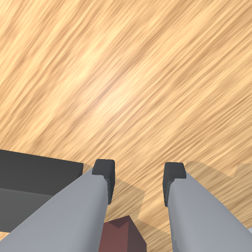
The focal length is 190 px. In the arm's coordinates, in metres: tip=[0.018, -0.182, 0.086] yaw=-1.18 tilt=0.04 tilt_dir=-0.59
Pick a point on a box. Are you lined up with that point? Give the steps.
Box: pixel (16, 185)
Spot straight below the gripper: (139, 135)
Offset right in the image ≈ -0.074 m
Offset up in the image ≈ -0.019 m
Image right, in the arm's axes = (cos(yaw), sin(yaw)) = (cos(-1.18), sin(-1.18)) = (0.381, -0.925)
Image up, in the arm's axes = (-sin(yaw), cos(yaw)) = (0.925, 0.381)
Move = offset right · image right + offset up · image up = -0.074 · (0.381, -0.925) + (-0.019) · (0.925, 0.381) = (-0.046, 0.061) m
Target = tip + move = (0.018, -0.182) + (-0.046, 0.061) = (-0.028, -0.121) m
Distance to move = √((-0.046)² + 0.061²) = 0.076 m
Lined up (within 0.02 m)? 0.076 ≥ 0.02, so no
